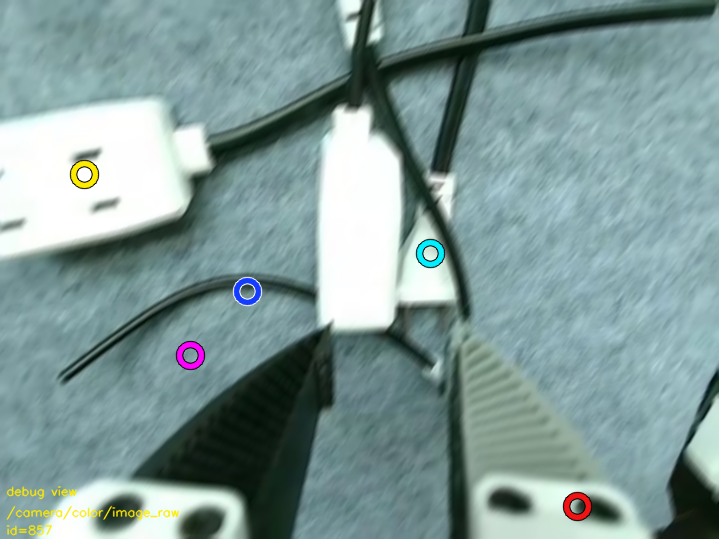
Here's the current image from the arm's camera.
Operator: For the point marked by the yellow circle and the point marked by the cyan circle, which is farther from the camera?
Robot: the point marked by the cyan circle
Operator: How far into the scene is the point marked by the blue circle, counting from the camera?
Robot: 0.158 metres
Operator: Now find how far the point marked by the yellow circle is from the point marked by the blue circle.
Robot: 0.058 metres
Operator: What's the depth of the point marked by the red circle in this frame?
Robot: 0.073 metres
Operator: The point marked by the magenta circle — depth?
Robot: 0.165 metres
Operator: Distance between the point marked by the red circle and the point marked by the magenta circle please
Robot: 0.126 metres
